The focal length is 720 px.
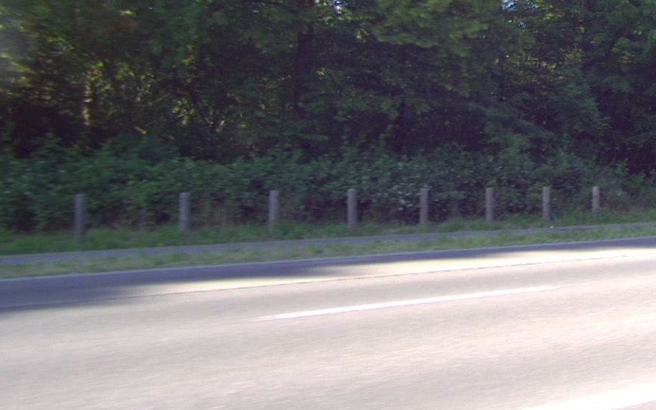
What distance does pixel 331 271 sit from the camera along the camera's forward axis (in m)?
8.67

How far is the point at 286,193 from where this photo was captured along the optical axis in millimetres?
15262

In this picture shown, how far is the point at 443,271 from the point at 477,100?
10256mm

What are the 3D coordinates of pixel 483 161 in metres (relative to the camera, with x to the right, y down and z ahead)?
(3.87, -1.04, 17.53)

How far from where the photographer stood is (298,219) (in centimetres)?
1448

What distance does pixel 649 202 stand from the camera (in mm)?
17926

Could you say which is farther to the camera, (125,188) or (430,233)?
(125,188)

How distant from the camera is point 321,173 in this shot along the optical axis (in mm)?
15610

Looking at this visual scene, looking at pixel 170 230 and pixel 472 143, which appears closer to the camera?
pixel 170 230

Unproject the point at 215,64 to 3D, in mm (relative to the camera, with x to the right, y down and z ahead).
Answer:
(-2562, -3174, 17311)

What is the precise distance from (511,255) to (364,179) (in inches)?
246

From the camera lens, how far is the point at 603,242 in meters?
10.7

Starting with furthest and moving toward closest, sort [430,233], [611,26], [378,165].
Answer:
[611,26] > [378,165] > [430,233]

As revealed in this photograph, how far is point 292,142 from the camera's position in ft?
55.4

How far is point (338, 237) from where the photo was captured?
11.8 meters

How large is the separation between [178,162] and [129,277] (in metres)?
7.20

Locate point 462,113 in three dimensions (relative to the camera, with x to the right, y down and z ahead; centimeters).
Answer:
(356, -229, 1858)

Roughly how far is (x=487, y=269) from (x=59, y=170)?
30.2 feet

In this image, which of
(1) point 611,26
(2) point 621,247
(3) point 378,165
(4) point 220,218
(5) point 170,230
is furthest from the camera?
(1) point 611,26

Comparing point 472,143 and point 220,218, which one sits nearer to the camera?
point 220,218

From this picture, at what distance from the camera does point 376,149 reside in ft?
54.2

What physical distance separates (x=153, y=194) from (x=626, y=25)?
1375 centimetres

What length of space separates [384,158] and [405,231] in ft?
8.03
